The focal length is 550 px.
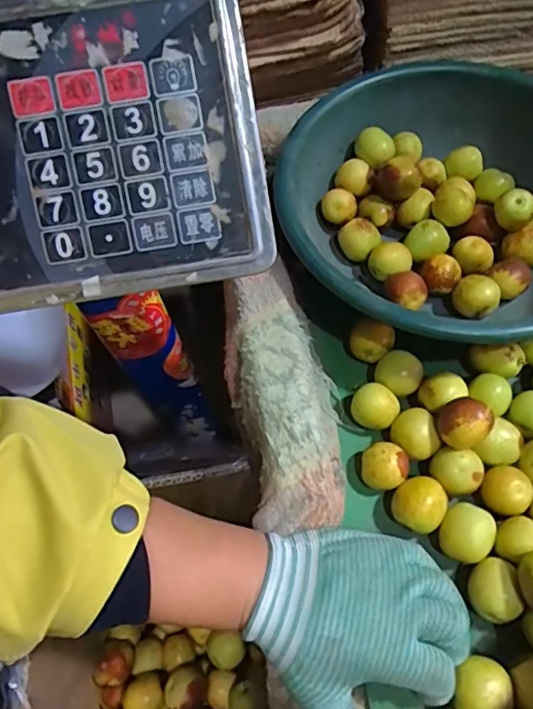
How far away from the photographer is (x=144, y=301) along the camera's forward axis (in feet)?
1.334

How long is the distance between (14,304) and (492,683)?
13.21 inches

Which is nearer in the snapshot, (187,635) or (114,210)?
(114,210)

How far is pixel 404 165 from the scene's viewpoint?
45.5 cm

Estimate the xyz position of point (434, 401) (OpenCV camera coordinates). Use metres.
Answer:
(0.121, 0.033, 0.394)

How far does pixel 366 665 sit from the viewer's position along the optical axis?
31.3 centimetres

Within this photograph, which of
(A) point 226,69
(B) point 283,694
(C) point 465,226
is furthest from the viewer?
(C) point 465,226

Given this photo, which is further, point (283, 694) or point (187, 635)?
point (187, 635)

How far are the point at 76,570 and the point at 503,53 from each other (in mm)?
541

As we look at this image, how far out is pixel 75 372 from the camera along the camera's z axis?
0.718 m

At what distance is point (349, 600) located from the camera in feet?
1.064

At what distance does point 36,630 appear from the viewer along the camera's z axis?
279 mm

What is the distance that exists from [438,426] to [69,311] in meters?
0.537

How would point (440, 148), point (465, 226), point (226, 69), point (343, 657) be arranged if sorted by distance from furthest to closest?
point (440, 148) → point (465, 226) → point (343, 657) → point (226, 69)

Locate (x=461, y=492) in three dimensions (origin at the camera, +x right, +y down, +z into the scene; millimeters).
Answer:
(131, 93, 371)

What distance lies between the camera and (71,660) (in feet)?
1.551

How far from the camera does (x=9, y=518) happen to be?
0.279 m

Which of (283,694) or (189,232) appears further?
(283,694)

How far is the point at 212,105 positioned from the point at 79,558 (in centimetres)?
23.5

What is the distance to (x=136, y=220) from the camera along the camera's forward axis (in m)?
0.273

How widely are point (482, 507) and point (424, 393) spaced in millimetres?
85

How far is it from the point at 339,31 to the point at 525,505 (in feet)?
1.301

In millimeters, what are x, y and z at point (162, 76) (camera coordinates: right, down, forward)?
(-50, -134, 256)
